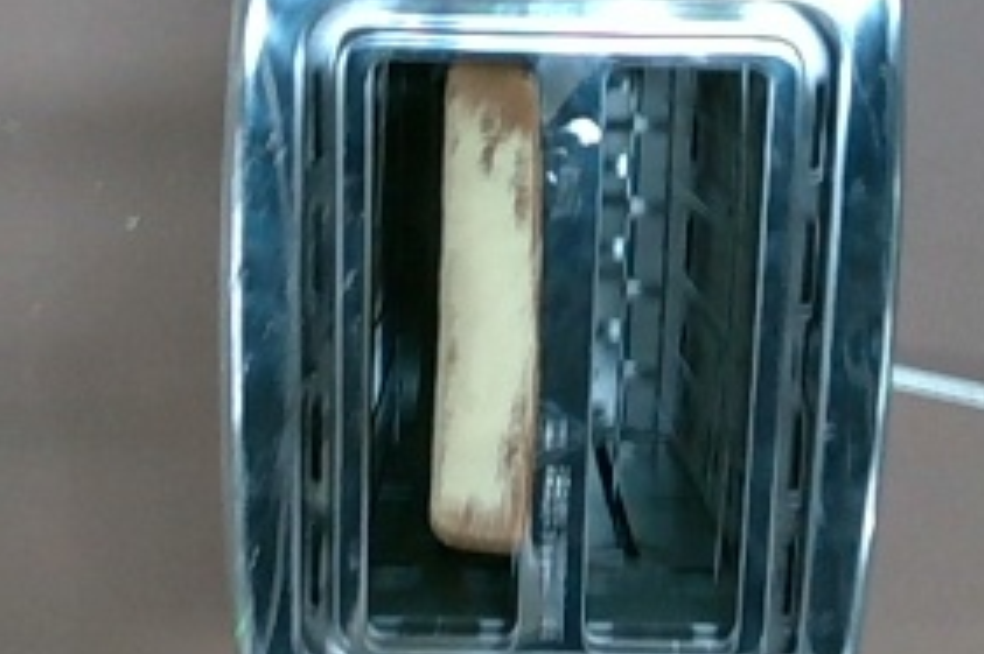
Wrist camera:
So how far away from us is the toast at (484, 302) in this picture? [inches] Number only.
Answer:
12.0
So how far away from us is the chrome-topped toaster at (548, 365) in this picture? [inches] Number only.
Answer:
12.4
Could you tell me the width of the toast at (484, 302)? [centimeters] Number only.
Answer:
2.2
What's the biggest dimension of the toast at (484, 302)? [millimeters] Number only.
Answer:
112
